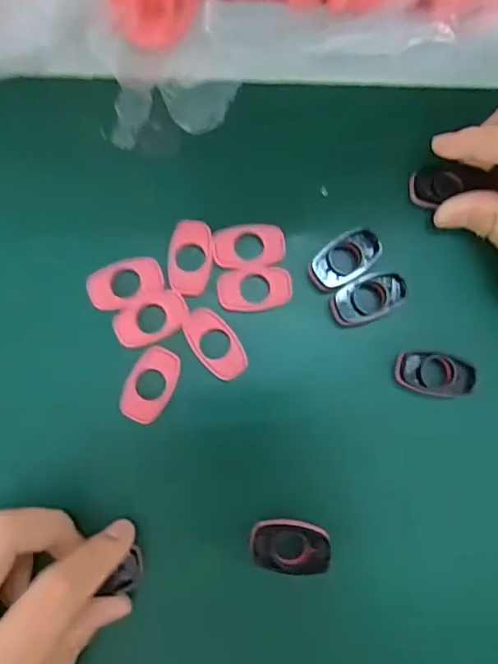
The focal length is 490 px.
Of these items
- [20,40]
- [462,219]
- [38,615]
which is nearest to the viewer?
[38,615]

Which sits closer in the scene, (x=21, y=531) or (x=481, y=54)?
(x=21, y=531)

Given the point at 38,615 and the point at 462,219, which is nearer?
the point at 38,615

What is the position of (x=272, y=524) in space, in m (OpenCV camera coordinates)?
(0.010, 0.081, 0.208)

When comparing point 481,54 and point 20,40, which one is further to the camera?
point 481,54

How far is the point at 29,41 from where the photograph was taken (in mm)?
186

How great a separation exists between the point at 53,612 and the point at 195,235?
0.152 metres

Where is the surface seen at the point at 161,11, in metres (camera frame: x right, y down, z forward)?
(-0.040, -0.145, 0.223)

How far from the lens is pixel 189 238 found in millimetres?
218

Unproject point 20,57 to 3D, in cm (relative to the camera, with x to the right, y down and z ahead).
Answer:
(-8.7, -10.5, 18.8)

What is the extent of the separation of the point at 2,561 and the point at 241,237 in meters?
0.154

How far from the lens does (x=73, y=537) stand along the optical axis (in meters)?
0.193

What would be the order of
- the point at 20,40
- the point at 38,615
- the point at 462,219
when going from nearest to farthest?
1. the point at 38,615
2. the point at 20,40
3. the point at 462,219

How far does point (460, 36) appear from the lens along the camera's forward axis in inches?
8.87

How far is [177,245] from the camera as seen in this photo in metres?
0.216

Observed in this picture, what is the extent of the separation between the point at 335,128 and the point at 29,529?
0.218m

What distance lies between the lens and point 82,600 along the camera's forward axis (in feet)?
0.559

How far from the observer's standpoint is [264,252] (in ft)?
0.714

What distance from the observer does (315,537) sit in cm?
20.5

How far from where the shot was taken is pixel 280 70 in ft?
0.713

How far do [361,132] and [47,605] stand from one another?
9.19 inches

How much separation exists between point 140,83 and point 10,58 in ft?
0.182

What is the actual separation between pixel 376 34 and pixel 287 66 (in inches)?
1.67
